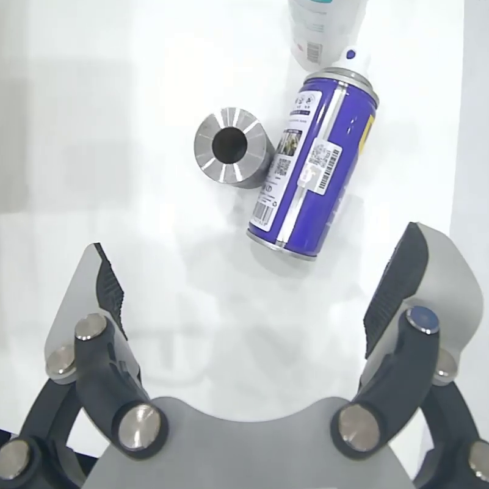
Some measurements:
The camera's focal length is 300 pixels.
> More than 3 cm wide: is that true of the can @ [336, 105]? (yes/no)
yes
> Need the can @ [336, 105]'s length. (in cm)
11.4
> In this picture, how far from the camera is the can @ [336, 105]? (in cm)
14.9
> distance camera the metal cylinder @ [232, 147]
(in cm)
15.7
